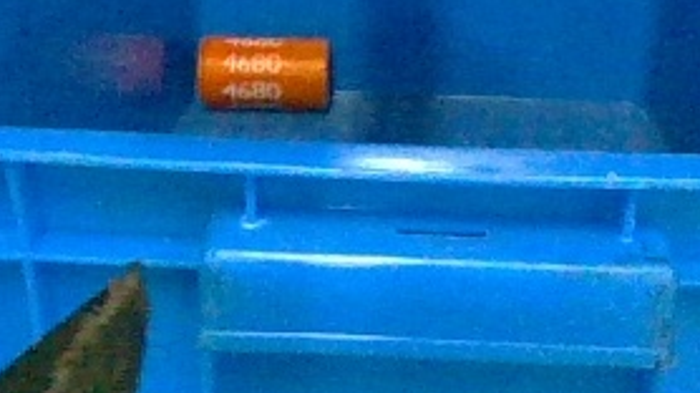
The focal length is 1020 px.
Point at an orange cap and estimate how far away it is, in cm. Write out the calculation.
Location: (260, 71)
Edges: (197, 72), (330, 76)
Span in pixels = √((330 − 197)² + (76 − 72)²) = 133 px
Physical span ≈ 8.0 cm
Distance = focal length × physical span / span in pixels = 1020 × 8.0 / 133 = 61.4 cm
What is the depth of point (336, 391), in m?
0.244
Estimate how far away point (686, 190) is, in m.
0.220
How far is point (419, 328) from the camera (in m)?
0.223
